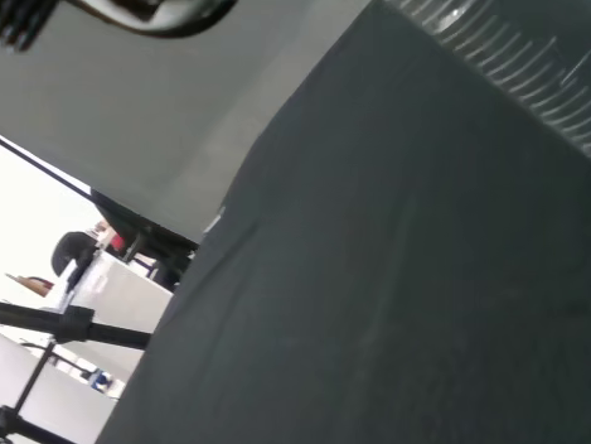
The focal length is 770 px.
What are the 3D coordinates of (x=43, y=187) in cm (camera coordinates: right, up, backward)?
(-240.9, 33.2, -730.0)

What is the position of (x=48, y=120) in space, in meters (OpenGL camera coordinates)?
(-0.712, 0.293, -2.209)

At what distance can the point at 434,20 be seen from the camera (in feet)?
0.529

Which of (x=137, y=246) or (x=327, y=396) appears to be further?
(x=137, y=246)

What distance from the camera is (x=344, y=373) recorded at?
30.4 centimetres

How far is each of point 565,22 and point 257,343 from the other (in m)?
0.309

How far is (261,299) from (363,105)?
17.0 cm

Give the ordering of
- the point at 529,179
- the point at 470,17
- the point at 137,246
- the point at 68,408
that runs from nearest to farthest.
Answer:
the point at 470,17, the point at 529,179, the point at 68,408, the point at 137,246

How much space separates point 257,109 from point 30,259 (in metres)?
5.509

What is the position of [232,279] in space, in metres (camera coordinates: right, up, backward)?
(-0.050, -0.046, -0.610)

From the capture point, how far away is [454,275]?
0.891ft

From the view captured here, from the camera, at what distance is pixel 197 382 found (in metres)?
0.507

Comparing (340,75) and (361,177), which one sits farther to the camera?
(340,75)

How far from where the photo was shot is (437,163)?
1.167 feet

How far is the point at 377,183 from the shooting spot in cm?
42.0

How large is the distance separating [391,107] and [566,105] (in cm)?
33.0

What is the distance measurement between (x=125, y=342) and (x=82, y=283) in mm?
2015

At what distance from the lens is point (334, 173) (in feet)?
1.697

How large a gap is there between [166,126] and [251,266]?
1.643 meters

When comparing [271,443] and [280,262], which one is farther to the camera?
[280,262]

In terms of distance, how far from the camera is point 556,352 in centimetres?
19.7

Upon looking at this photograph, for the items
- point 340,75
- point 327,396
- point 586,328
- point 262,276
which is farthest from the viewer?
point 340,75

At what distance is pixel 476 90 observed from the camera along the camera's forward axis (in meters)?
0.369
